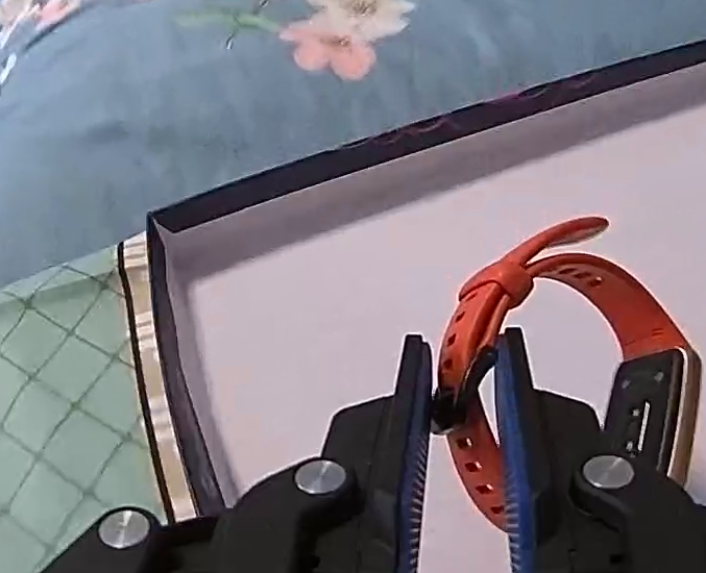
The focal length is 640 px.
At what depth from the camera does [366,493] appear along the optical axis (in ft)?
0.262

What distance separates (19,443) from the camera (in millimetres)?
223

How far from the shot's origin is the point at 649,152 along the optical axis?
0.271 meters

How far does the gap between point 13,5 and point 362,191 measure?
654mm

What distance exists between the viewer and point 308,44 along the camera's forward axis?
0.473 m

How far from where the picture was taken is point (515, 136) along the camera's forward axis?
27.3cm

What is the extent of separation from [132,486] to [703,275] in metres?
0.226

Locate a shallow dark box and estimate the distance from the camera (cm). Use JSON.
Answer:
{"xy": [346, 159], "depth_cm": 26.0}

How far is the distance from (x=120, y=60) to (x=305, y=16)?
0.523 ft

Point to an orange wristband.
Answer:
[591, 309]

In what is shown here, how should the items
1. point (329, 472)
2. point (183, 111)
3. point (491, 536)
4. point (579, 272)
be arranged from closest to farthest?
point (329, 472), point (579, 272), point (491, 536), point (183, 111)

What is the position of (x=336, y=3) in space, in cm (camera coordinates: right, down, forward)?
(-2.0, -24.3, 52.0)

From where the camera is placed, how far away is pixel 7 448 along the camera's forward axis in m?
0.222

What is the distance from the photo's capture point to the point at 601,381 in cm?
20.7

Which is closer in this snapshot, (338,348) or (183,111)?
(338,348)

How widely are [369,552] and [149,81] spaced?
0.455 meters

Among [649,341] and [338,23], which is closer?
[649,341]

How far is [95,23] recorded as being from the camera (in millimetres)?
520

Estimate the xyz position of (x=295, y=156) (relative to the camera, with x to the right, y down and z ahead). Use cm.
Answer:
(-4.0, -8.7, 42.9)
